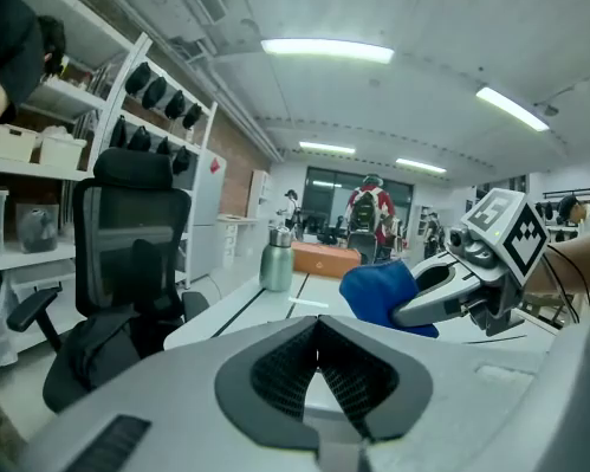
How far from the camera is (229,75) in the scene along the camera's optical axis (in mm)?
2137

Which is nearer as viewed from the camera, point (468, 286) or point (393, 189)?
point (468, 286)

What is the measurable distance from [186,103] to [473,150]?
15.633ft

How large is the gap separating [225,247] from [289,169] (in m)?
3.177

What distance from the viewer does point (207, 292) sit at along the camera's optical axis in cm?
186.0

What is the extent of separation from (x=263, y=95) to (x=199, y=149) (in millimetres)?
1943

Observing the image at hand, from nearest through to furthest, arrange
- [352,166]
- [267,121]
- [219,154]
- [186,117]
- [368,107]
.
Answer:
[186,117] < [368,107] < [219,154] < [267,121] < [352,166]

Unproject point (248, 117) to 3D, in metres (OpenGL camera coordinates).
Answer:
(-0.852, 2.043, -2.746)

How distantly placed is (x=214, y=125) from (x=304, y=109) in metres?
1.642

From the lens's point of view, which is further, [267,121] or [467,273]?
[267,121]

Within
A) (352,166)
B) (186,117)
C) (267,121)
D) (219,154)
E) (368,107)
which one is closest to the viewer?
(186,117)

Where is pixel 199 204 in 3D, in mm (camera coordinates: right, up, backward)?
(-1062, 340, -1870)

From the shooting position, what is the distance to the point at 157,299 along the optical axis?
0.653 meters

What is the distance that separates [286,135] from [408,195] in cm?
384.1

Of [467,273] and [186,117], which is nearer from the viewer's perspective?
[467,273]

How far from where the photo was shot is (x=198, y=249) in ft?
6.512

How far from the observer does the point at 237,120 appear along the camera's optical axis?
9.310 ft

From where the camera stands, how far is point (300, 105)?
9.183 ft

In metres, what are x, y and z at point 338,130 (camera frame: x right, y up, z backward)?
(0.866, 2.182, -3.262)

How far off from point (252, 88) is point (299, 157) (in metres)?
2.561

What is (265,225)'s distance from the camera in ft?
13.752

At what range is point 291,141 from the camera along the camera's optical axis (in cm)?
438.5

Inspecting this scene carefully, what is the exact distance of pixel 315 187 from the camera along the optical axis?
15.907ft
